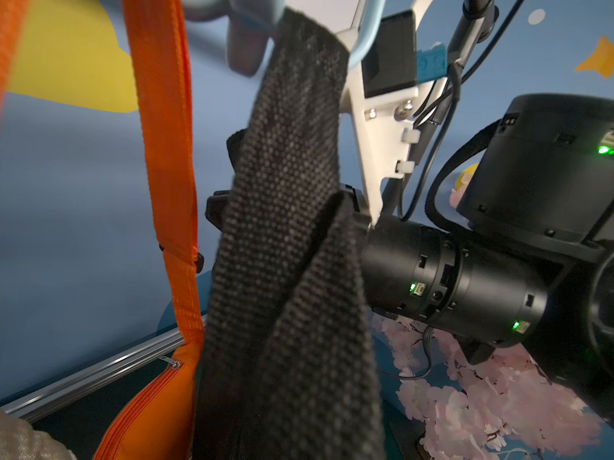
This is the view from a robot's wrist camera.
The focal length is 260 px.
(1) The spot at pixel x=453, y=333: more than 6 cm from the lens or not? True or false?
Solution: true
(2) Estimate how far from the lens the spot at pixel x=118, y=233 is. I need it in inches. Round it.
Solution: 15 in
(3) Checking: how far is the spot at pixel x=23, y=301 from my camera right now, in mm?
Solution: 320 mm
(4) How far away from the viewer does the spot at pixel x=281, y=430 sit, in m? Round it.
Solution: 0.04 m
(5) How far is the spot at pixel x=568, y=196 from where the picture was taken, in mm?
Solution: 120 mm
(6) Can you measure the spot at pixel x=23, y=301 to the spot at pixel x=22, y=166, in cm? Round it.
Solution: 18 cm
